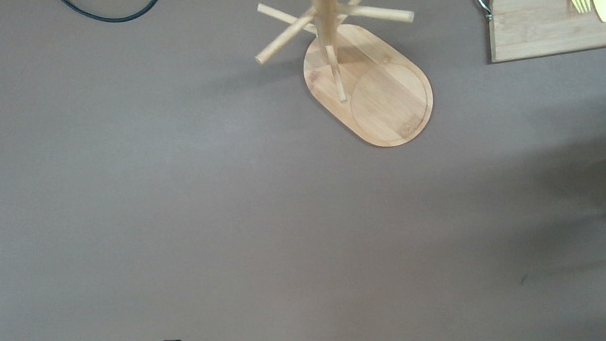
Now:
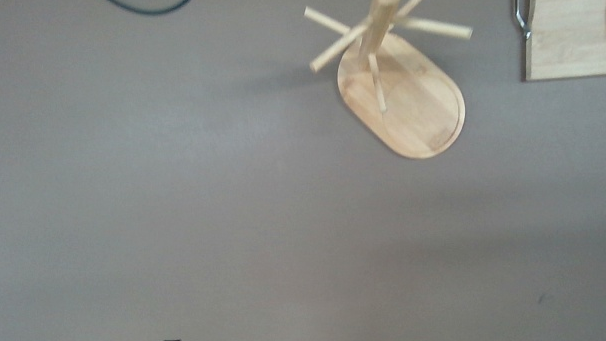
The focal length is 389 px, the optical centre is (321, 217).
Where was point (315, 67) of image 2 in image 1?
[260, 60]
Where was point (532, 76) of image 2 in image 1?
[497, 58]
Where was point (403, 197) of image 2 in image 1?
[378, 186]
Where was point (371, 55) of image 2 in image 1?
[328, 46]
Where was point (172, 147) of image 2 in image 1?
[147, 151]
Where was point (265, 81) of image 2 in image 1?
[233, 80]
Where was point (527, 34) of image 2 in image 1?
[489, 16]
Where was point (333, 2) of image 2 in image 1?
out of view
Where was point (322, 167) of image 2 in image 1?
[295, 162]
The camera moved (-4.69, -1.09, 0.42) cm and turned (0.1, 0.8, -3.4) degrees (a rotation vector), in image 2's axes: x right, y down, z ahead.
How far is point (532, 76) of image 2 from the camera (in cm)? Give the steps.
Same point in image 1: (497, 58)
Lens distortion: small
With the camera's turn undone = (497, 58) rotated by (-0.1, -0.8, 3.4) degrees = (499, 70)
Disparity in x = 499 - 532 = -33 px
Pixels from centre = 499 - 321 = 178 px
Depth = (focal length * move right - pixels from centre * move ahead) / disparity = (389 * (-4.69) - 178 * 0.42) / (-33) = (-1824.41 - 74.76) / (-33) = -1899.17 / (-33) = 57.6 cm
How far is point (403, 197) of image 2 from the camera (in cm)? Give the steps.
Same point in image 1: (378, 186)
Lens distortion: small
With the camera's turn undone = (378, 186) rotated by (-0.1, -0.8, 3.4) degrees = (374, 190)
Disparity in x = 374 - 403 = -29 px
Pixels from centre = 374 - 321 = 53 px
Depth = (focal length * move right - pixels from centre * move ahead) / disparity = (389 * (-4.69) - 53 * 0.42) / (-29) = (-1824.41 - 22.26) / (-29) = -1846.67 / (-29) = 63.7 cm
